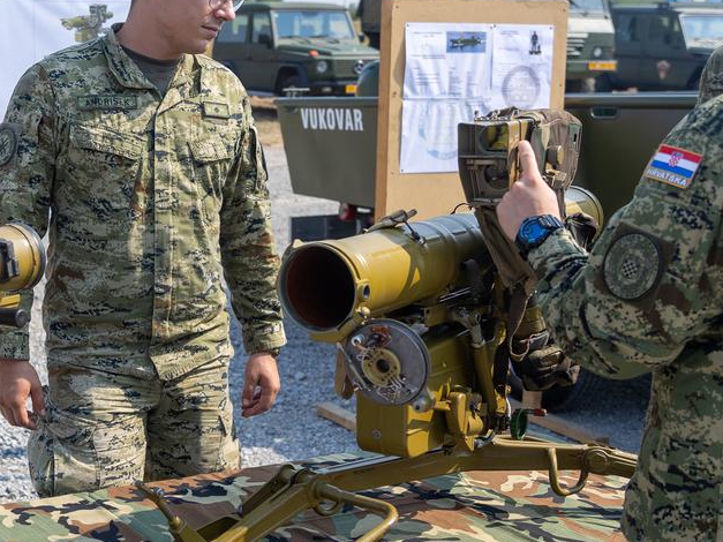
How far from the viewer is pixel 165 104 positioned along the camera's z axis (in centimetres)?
287

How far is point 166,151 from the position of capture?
285 centimetres

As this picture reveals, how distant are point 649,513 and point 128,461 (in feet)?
3.89

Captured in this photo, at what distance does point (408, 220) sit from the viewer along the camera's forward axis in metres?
2.39

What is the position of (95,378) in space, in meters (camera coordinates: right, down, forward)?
(-0.59, 0.24, 2.78)

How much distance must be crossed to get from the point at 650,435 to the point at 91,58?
150 cm

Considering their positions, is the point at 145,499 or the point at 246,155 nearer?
the point at 145,499

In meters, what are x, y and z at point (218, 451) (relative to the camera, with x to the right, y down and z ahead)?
(-0.33, 0.42, 2.95)

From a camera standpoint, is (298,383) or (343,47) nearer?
(298,383)

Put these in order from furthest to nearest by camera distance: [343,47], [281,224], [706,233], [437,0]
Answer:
[343,47], [281,224], [437,0], [706,233]

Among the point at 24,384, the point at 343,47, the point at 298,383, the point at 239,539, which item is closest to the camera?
the point at 239,539

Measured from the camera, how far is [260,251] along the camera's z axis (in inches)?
123

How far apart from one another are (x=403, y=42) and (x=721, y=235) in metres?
3.48

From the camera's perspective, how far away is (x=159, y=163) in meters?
2.84

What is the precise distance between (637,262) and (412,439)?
64 cm

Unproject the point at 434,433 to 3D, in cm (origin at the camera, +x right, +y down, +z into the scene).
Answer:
(13, 30, 243)

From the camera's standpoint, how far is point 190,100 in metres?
2.92

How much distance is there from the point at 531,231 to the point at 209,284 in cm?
99

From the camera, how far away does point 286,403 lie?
6.16 meters

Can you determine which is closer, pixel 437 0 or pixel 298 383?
pixel 437 0

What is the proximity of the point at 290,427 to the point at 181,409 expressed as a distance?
113 inches

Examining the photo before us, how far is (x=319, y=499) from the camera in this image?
7.89 ft

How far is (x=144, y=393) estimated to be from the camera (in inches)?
112
